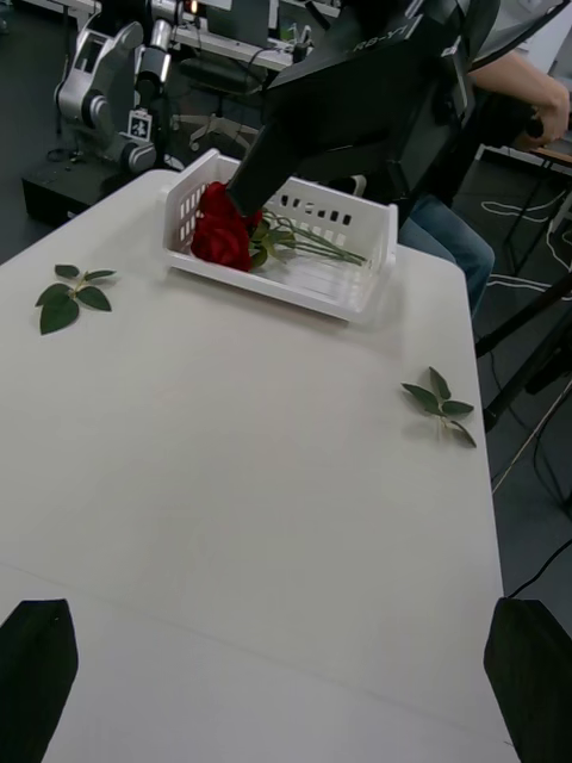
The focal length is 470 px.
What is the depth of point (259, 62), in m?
2.469
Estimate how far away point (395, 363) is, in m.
0.710
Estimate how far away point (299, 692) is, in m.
0.366
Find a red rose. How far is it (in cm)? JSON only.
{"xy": [227, 242], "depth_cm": 72.0}
